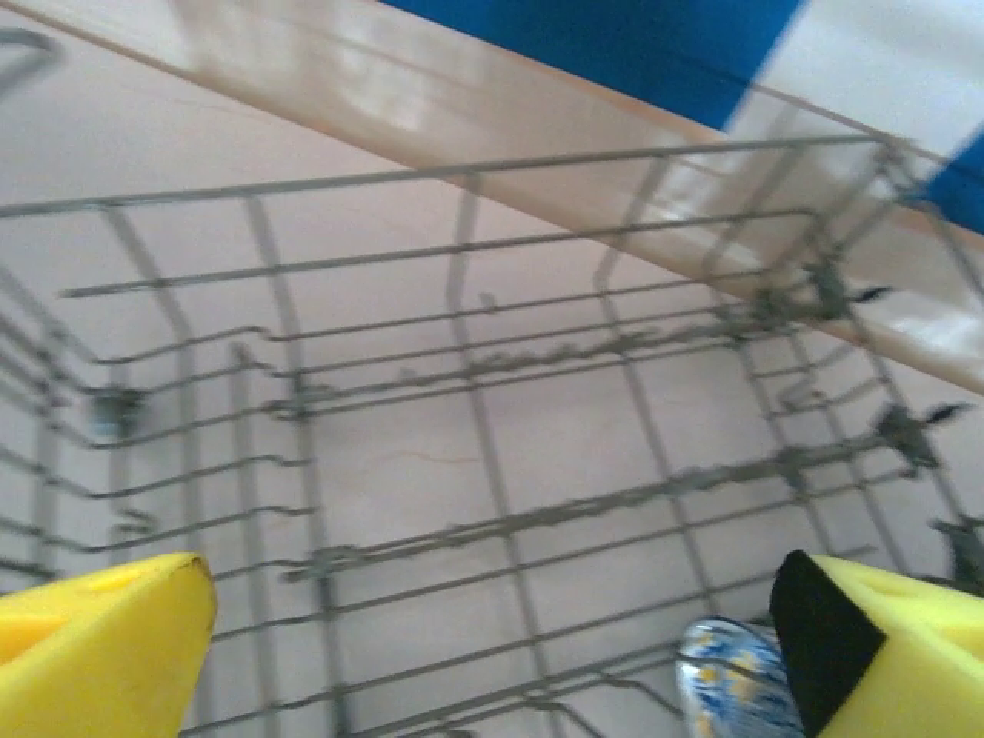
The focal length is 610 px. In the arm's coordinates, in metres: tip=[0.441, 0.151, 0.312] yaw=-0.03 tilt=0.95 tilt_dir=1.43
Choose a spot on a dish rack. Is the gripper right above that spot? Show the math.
Dish rack: pixel (463, 400)
Where the gripper would land: (418, 652)
Error right in the picture ≈ 0.021 m
Error up in the picture ≈ 0.158 m
Picture right, in the arm's axes = (cos(yaw), sin(yaw)) = (cos(-0.03), sin(-0.03)) = (1.000, -0.030)
Picture up, in the arm's axes = (-sin(yaw), cos(yaw)) = (0.030, 1.000)
Move = error right * picture right + error up * picture up = 0.021 * (1.000, -0.030) + 0.158 * (0.030, 1.000) = (0.026, 0.157) m
Target = tip + move = (0.441, 0.151) + (0.026, 0.157) = (0.467, 0.308) m
Length of the move = sqrt(0.026^2 + 0.157^2) = 0.159 m
Lined up (within 0.02 m)? 0.159 >= 0.02, so no
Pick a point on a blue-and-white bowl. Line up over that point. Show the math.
Blue-and-white bowl: pixel (731, 683)
Where the gripper would land: (418, 652)
Error right in the picture ≈ 0.169 m
Error up in the picture ≈ -0.014 m
Picture right, in the arm's axes = (cos(yaw), sin(yaw)) = (cos(-0.03), sin(-0.03)) = (1.000, -0.030)
Picture up, in the arm's axes = (-sin(yaw), cos(yaw)) = (0.030, 1.000)
Move = error right * picture right + error up * picture up = 0.169 * (1.000, -0.030) + (-0.014) * (0.030, 1.000) = (0.169, -0.019) m
Target = tip + move = (0.441, 0.151) + (0.169, -0.019) = (0.610, 0.132) m
Length of the move = sqrt(0.169^2 + (-0.019)^2) = 0.170 m
Lined up to begin with (within 0.02 m)? 0.170 >= 0.02, so no
